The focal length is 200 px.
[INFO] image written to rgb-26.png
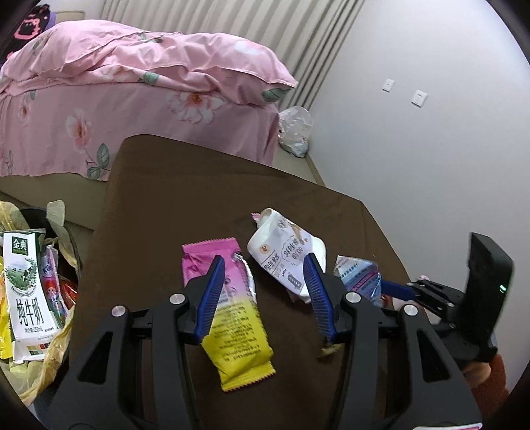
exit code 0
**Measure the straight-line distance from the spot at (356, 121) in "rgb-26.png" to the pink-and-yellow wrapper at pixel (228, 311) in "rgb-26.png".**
Just about 148.4 cm.

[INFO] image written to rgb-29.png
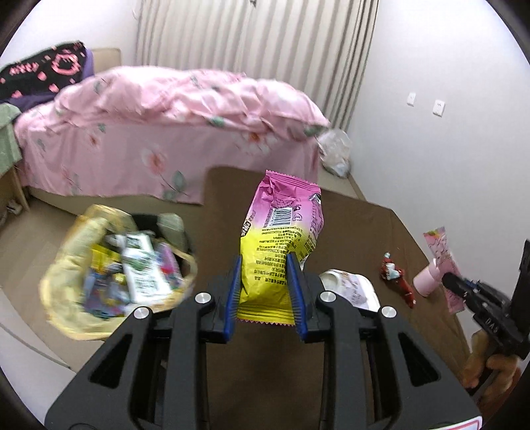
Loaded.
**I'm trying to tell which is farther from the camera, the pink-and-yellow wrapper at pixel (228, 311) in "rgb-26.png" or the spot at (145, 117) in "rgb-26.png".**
The spot at (145, 117) in "rgb-26.png" is the more distant one.

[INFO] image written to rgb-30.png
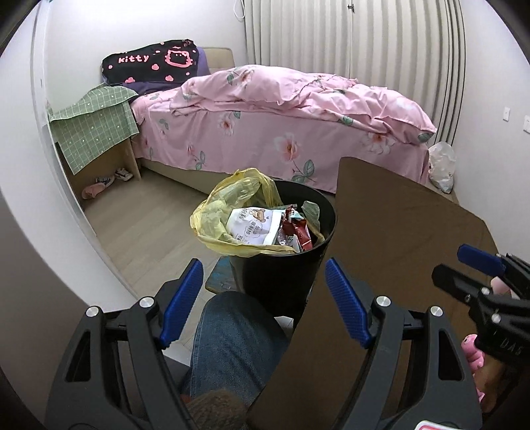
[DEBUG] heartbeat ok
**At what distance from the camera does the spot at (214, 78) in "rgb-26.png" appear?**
Roughly 32.0 cm.

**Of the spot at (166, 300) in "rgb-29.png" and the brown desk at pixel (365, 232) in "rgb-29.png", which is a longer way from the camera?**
That would be the brown desk at pixel (365, 232) in "rgb-29.png".

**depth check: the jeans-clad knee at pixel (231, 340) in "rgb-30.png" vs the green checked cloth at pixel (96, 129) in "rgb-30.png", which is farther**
The more distant is the green checked cloth.

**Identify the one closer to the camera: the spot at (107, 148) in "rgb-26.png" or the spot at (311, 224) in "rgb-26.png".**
That would be the spot at (311, 224) in "rgb-26.png".

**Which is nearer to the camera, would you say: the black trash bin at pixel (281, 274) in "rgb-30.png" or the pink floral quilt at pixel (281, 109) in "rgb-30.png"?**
That would be the black trash bin.

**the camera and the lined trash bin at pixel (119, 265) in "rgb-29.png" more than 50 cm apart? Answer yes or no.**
no

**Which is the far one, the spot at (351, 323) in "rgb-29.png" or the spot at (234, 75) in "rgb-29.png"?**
Looks like the spot at (234, 75) in "rgb-29.png".

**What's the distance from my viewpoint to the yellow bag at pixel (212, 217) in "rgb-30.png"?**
It's 33.4 cm away.

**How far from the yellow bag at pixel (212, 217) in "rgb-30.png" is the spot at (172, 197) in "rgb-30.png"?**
I get 102.9 cm.

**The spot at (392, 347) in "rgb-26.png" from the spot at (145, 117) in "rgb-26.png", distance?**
Estimated: 48.3 cm.

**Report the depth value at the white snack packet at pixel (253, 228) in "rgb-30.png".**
I'd estimate 34.1 cm.

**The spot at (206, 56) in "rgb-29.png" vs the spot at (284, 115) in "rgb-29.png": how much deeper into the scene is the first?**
That's about 126.6 cm.

